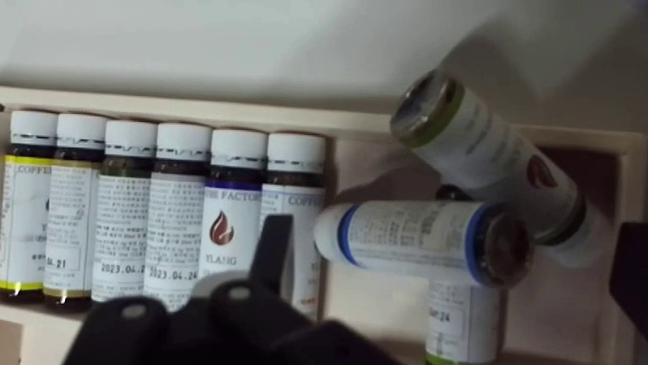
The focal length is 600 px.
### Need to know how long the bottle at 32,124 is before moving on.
78 mm

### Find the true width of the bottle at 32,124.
18 mm

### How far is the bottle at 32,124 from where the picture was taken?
243 mm

